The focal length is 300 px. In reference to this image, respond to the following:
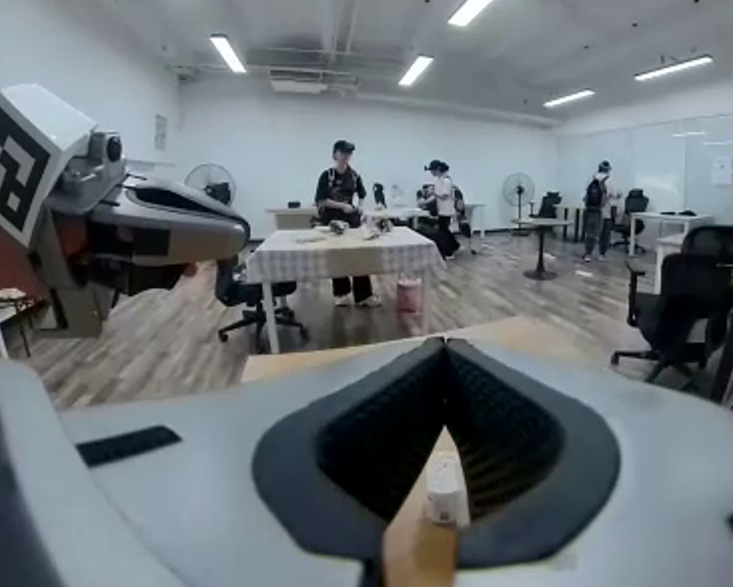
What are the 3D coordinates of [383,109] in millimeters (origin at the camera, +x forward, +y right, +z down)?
(5368, 201, -3659)

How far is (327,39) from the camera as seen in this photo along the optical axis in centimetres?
366.5

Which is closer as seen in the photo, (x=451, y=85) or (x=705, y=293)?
(x=705, y=293)

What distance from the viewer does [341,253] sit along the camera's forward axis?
214.0 centimetres

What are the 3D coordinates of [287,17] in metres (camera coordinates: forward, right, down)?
(3.177, -1.385, -3.691)

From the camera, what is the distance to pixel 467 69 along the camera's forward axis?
15.747 feet

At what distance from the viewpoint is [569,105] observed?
16.116 feet

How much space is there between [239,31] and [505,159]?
5917mm

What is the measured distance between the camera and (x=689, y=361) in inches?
43.49

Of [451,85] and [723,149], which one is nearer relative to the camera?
[723,149]

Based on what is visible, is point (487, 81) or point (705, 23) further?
point (487, 81)

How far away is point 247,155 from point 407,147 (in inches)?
126.55

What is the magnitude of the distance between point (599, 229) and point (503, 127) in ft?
11.011

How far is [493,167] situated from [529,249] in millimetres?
2226

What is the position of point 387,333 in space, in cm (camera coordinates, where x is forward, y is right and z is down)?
(264.4, 17.1, 33.9)

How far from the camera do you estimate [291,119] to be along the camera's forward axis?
5.305 metres

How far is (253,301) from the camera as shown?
2.399 meters

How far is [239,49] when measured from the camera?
13.429 ft

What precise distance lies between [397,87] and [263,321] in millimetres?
4930

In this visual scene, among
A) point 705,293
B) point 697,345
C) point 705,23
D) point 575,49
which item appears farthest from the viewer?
point 575,49

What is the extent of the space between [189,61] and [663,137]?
8.935 metres

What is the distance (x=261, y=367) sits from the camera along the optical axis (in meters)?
0.790

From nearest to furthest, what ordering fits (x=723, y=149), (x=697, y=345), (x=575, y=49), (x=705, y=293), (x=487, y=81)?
(x=705, y=293), (x=697, y=345), (x=723, y=149), (x=575, y=49), (x=487, y=81)
